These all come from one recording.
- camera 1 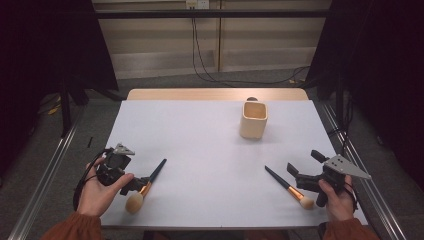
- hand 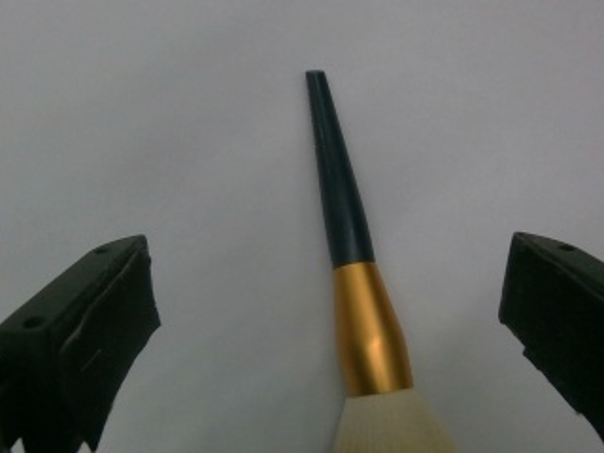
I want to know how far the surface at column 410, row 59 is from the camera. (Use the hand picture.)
205 millimeters
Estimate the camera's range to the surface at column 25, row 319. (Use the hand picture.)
61 millimeters
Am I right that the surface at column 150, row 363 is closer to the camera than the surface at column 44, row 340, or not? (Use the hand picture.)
No
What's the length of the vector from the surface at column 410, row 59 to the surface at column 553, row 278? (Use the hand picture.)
155 millimeters
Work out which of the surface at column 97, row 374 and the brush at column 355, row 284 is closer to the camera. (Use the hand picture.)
The surface at column 97, row 374
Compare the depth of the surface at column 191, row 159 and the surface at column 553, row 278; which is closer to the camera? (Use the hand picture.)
The surface at column 553, row 278
